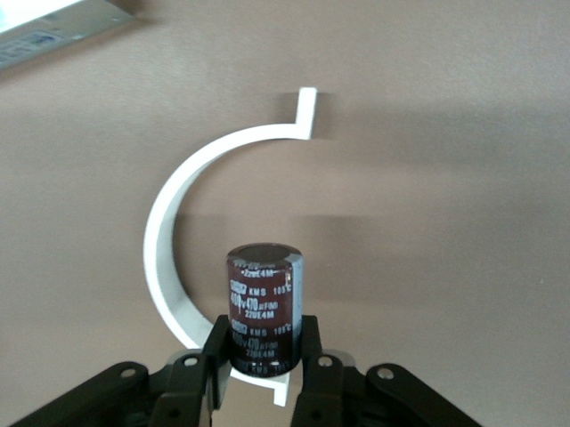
Quick check: width of the dark brown capacitor? (in cm)
=> 2.7
What would the dark brown capacitor measure tip to tip? (in cm)
=> 5.0
What's the camera's distance to the curved white plastic clip? (in cm)
=> 20.4
